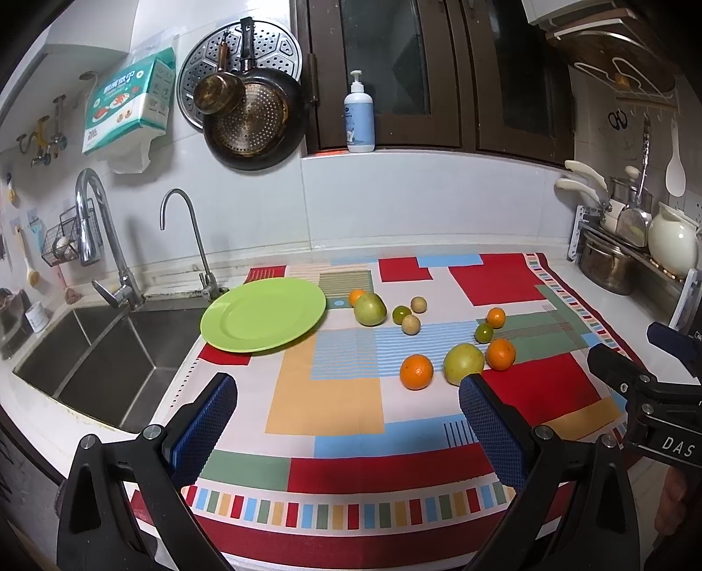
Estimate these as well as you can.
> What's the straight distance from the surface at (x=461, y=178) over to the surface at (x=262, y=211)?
45.0 centimeters.
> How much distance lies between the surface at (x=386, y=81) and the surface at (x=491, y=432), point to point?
67.3 centimeters.
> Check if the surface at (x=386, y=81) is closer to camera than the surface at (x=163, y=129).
No.
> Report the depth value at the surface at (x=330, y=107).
49.5 centimeters.
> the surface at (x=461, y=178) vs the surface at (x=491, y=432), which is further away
The surface at (x=461, y=178).
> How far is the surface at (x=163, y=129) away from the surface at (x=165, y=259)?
34.8 centimeters.
